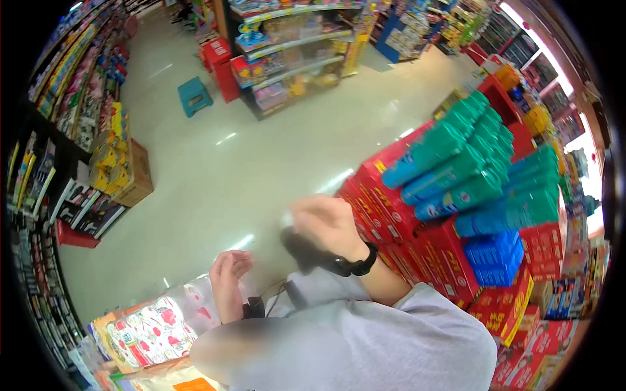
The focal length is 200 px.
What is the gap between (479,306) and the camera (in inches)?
21.73

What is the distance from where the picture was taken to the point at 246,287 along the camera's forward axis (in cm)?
86.5

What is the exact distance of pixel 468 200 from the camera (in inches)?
13.20

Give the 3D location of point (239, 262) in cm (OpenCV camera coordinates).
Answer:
(-15.1, 13.6, 37.5)

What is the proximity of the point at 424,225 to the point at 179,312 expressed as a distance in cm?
72.3

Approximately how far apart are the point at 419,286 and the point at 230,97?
1994 mm

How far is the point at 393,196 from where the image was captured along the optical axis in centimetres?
54.9

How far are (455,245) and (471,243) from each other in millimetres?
47

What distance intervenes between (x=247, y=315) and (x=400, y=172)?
0.479 metres

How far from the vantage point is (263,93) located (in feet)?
4.344

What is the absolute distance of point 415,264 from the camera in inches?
24.07

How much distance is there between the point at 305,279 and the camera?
20.22 inches

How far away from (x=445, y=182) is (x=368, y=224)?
0.394 meters

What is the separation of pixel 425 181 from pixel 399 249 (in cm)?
31.6

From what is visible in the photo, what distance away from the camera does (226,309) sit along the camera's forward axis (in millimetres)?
303

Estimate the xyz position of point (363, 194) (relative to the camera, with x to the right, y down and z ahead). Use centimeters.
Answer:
(16.5, -0.4, 64.5)

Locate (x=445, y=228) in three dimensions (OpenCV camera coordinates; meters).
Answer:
(0.333, 0.083, 0.420)

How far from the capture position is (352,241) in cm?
27.7
